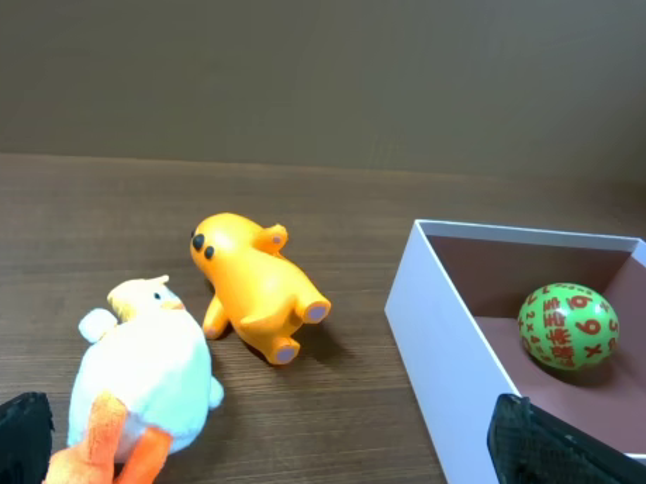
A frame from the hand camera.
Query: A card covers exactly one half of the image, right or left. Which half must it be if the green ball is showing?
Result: left
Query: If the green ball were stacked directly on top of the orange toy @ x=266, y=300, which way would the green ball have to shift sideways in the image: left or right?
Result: left
